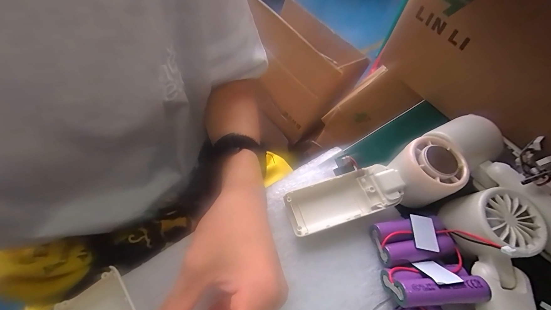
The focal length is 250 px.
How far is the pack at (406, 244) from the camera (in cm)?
22.1
